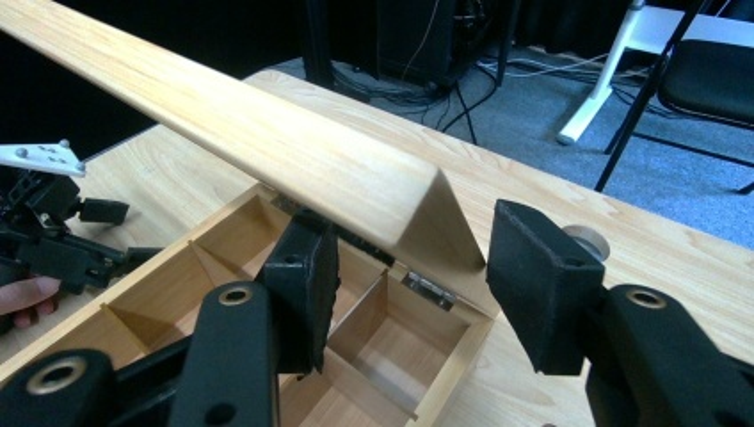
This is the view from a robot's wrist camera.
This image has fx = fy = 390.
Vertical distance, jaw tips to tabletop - 21.7 cm
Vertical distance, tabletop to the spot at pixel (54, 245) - 8.1 cm
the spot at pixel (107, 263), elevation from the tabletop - 5.6 cm
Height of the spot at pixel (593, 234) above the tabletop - 0.0 cm
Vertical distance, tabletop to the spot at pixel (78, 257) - 6.9 cm
